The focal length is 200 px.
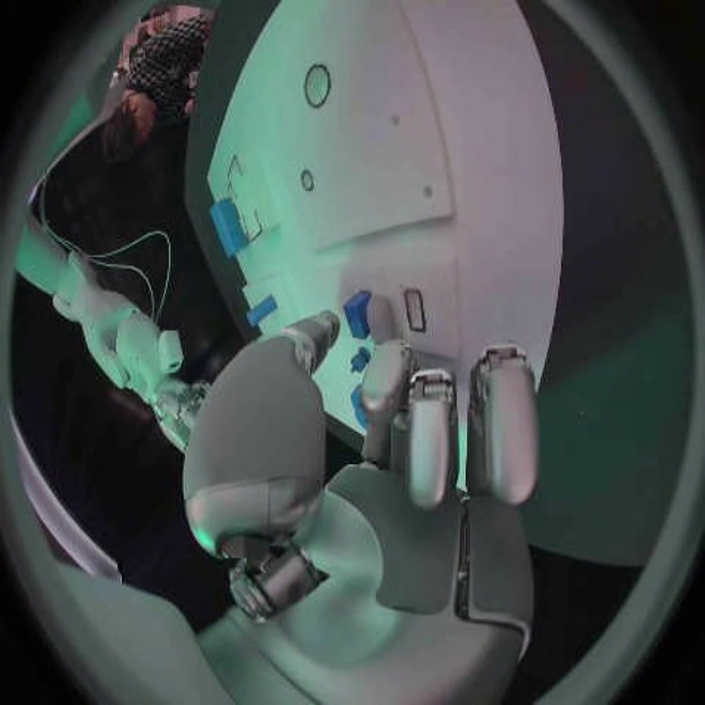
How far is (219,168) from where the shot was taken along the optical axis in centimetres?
18.4

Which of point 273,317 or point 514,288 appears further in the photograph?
point 273,317

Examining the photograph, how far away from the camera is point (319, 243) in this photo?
13.8 centimetres

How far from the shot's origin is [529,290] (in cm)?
7.1

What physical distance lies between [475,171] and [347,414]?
0.904 ft

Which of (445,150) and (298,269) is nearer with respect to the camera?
(445,150)

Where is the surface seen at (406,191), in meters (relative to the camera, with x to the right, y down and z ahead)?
(0.025, -0.063, 0.083)

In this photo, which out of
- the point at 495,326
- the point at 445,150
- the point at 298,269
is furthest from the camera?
the point at 298,269

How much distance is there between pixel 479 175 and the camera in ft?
0.208

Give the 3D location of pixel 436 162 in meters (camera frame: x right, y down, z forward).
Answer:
(0.036, -0.068, 0.068)

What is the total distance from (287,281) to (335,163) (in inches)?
4.92

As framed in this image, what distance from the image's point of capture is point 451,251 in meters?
0.090

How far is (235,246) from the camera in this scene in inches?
8.25

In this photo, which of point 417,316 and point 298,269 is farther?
point 298,269

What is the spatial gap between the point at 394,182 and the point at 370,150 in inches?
0.75

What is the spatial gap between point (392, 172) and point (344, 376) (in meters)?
0.183

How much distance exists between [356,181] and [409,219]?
0.036 meters

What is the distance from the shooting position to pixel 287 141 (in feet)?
0.351

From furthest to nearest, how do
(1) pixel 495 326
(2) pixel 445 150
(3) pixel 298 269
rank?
(3) pixel 298 269
(1) pixel 495 326
(2) pixel 445 150

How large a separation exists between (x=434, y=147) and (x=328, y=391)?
26.9 centimetres

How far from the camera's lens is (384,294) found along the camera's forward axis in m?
0.126

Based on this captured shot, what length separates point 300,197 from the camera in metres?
0.128

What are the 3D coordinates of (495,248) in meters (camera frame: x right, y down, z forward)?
(0.066, -0.039, 0.075)
